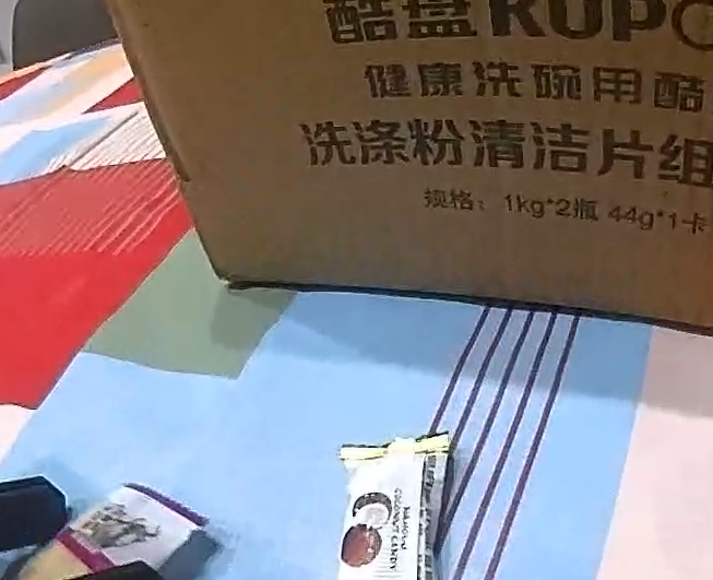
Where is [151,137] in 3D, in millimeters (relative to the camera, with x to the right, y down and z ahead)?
(-124, -98, 393)

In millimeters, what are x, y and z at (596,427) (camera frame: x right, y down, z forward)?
(57, 31, 151)

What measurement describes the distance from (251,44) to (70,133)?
0.358 metres

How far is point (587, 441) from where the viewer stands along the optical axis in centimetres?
14.9

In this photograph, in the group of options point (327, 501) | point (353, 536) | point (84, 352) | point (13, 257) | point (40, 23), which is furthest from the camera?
point (40, 23)

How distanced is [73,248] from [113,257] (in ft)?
0.116

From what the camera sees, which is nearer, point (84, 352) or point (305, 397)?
point (305, 397)

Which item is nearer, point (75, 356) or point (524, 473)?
point (524, 473)

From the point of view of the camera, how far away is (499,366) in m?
0.174

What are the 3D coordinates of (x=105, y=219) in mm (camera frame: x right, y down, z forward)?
(-122, -40, 314)

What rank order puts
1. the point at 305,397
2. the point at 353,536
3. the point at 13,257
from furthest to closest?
the point at 13,257 > the point at 305,397 > the point at 353,536

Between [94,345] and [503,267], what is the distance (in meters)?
0.143

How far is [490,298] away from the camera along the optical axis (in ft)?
0.643

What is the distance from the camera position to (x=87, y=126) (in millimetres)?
463

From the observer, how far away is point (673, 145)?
0.138 meters

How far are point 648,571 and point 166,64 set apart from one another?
0.173 metres

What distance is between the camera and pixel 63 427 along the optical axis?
0.199 meters

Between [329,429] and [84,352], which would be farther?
[84,352]

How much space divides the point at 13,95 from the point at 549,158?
75.1 cm

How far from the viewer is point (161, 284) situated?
0.815 ft

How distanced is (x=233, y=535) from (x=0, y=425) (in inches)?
4.49

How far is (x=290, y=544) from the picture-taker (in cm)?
14.5

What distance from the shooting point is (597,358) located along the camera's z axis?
169 mm
